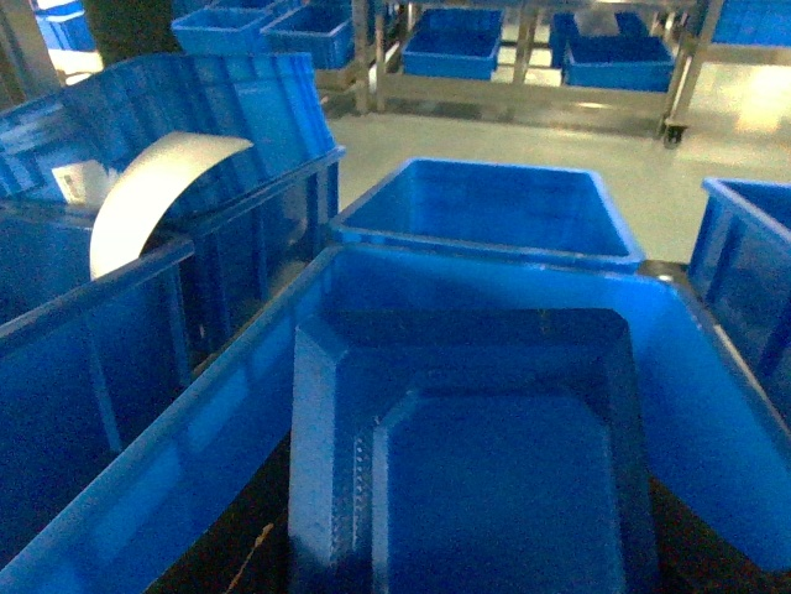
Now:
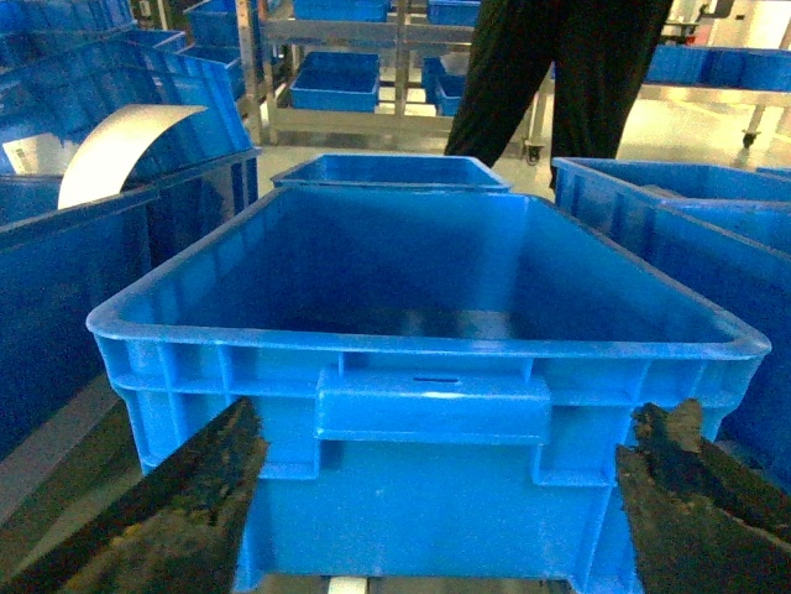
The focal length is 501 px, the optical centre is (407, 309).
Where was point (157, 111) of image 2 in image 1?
[195, 147]
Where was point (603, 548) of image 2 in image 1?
out of view
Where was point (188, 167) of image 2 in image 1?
[240, 199]
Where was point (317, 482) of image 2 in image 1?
out of view
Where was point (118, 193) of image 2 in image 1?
[136, 259]
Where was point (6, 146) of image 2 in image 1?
[55, 172]
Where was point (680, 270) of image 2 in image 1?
out of view
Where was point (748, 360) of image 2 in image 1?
out of view
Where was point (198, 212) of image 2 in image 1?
[256, 245]
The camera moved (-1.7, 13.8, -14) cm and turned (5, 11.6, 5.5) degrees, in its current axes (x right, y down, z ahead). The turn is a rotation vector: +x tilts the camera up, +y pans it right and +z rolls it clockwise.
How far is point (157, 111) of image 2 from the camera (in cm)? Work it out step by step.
Same point in image 1: (195, 147)
Lens distortion: small
Without the rotation = (195, 147) rotated by (-5, -11.6, -5.5) degrees = (55, 206)
Parallax in x = 55 - 157 = -102 px
Pixels from centre = 55 - 407 = -352 px
Depth = (focal length · move right - pixels from centre · move ahead) / parallax = (501 · (-1.7) - (-352) · (-14)) / (-102) = (-851.7 - 4928) / (-102) = -5779.7 / (-102) = 56.7 cm
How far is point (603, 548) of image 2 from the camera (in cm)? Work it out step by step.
Same point in image 1: out of view, so can't triangulate
Depth by eye ≈ 27.6 cm
